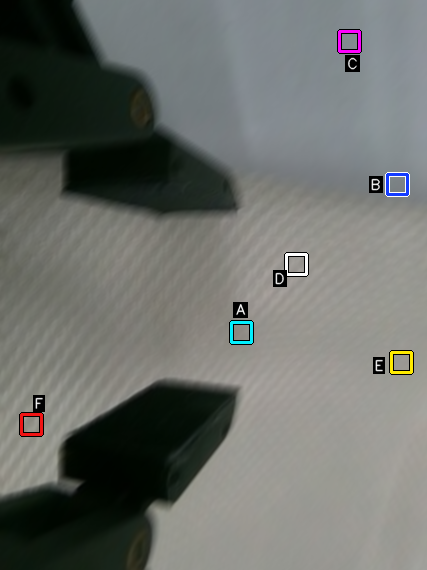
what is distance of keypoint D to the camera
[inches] 6
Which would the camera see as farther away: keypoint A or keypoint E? keypoint E
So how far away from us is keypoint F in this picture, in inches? 5
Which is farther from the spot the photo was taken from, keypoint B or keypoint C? keypoint B
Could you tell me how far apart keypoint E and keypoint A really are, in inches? 3
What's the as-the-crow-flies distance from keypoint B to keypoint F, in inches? 6
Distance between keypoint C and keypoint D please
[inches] 3
